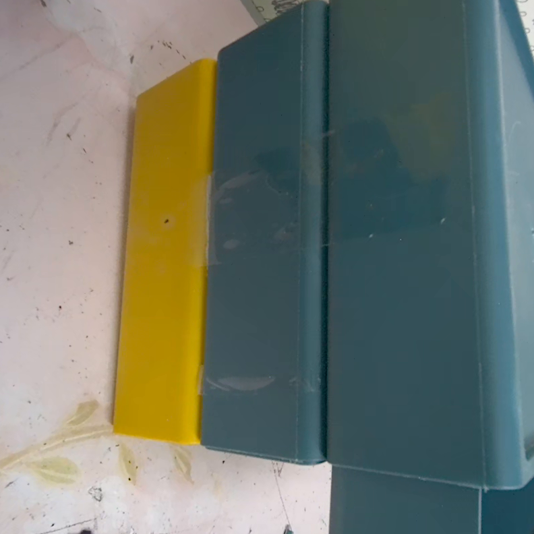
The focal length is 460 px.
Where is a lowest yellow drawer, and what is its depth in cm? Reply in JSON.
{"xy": [162, 317], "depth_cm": 24.8}
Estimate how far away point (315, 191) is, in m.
0.20
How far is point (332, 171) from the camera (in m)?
0.20
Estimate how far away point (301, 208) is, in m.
0.20
